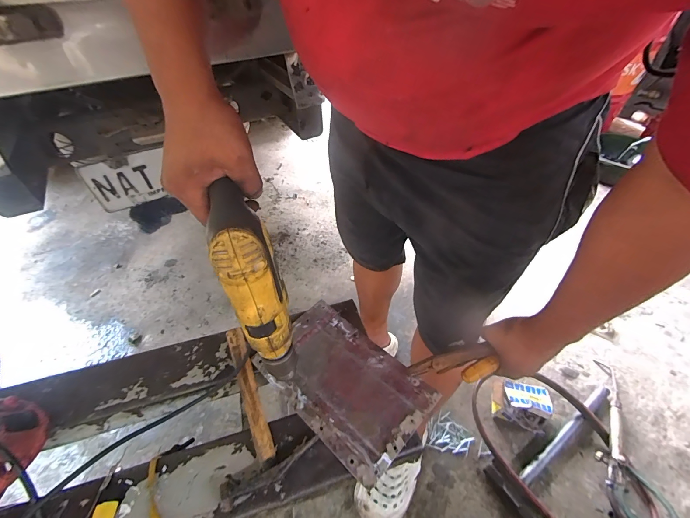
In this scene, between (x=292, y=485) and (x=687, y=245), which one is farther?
(x=292, y=485)

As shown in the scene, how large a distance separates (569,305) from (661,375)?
103.1 centimetres

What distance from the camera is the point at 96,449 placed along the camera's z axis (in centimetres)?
85.2

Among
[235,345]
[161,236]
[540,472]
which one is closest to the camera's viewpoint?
[235,345]

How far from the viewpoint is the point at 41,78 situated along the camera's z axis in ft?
1.731

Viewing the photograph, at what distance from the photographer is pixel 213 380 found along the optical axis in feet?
1.581

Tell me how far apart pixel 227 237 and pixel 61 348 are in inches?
44.72

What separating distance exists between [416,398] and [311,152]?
4.889 ft

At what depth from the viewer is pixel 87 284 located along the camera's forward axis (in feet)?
3.909

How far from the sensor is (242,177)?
0.999 feet

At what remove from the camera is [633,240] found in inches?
11.34

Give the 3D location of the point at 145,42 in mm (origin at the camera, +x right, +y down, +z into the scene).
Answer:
(-177, -192, 277)

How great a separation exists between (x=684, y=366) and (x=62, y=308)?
2.109 meters

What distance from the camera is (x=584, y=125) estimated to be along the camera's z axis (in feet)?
1.174

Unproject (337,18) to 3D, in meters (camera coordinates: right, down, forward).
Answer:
(-0.006, -0.197, 0.256)

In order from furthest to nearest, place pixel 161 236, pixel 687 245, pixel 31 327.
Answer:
pixel 161 236
pixel 31 327
pixel 687 245

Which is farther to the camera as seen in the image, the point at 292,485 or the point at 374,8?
the point at 292,485

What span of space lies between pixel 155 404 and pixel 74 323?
0.900 m

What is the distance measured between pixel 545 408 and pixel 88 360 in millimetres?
1363

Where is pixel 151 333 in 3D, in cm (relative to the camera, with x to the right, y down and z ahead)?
(-66.3, 25.5, 106.8)

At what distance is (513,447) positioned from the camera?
877mm

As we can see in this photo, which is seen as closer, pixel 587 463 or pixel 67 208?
pixel 587 463

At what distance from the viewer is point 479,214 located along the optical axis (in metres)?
0.407
